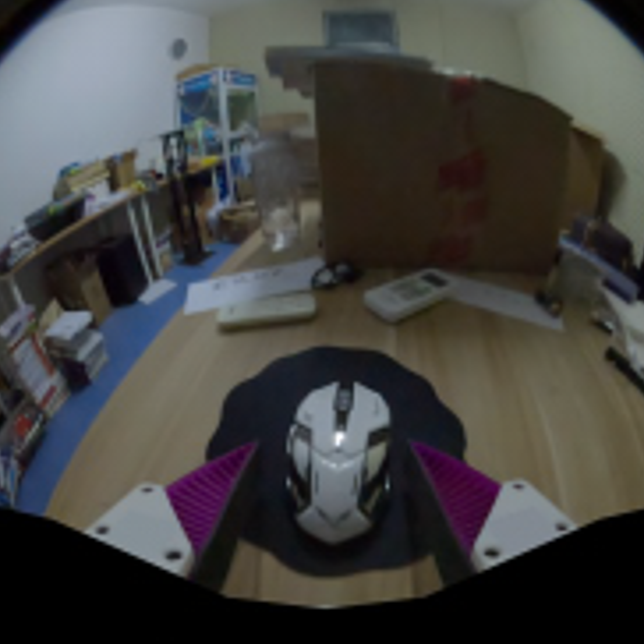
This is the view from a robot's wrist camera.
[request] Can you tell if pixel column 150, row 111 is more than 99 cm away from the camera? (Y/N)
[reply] Y.
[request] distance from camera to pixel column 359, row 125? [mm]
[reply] Its depth is about 345 mm.
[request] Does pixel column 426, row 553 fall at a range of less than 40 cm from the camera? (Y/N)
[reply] Y.
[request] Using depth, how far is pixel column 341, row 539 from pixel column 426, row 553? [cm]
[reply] About 5.9 cm, straight-line.
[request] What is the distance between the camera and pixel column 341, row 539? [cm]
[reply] Estimated at 14.6 cm.
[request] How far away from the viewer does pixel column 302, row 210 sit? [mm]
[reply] It's 787 mm away.
